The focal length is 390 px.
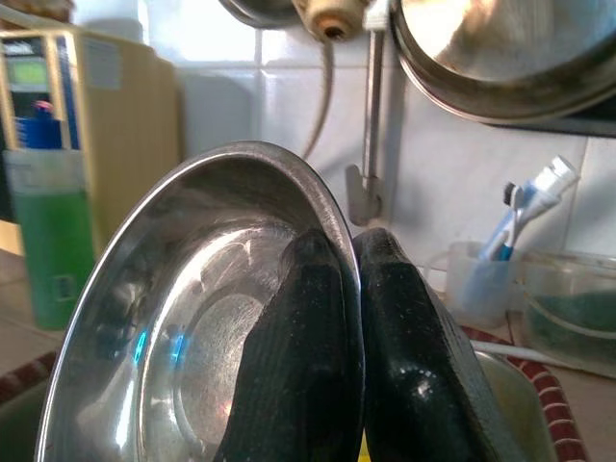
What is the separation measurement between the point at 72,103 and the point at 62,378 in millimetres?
336

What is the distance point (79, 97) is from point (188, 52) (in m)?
0.200

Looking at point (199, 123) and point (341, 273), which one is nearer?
point (341, 273)

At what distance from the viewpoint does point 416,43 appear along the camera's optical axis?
1.270ft

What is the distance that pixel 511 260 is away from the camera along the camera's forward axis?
0.393 meters

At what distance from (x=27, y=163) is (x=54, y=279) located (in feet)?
0.355

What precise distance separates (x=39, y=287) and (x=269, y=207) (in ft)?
1.050

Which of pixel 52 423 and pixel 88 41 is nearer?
pixel 52 423

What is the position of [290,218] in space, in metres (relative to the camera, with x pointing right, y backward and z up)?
(-0.007, -0.149, 0.002)

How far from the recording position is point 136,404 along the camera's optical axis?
0.575 feet

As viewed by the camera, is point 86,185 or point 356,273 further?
point 86,185

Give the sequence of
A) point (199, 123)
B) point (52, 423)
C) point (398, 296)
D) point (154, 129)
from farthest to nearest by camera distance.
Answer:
1. point (199, 123)
2. point (154, 129)
3. point (52, 423)
4. point (398, 296)

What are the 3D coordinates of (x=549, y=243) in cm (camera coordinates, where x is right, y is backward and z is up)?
(26.9, -42.8, -2.3)

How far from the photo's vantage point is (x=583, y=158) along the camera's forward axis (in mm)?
401

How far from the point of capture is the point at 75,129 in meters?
0.408

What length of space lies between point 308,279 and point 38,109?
18.94 inches

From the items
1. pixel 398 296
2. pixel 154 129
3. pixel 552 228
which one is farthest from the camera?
pixel 154 129

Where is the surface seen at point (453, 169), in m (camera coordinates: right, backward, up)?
(0.170, -0.449, 0.063)

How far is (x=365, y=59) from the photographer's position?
1.520ft

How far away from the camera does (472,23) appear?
13.82 inches

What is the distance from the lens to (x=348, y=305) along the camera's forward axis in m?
0.078

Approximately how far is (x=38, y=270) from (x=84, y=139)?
143mm

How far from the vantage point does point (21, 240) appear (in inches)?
13.87
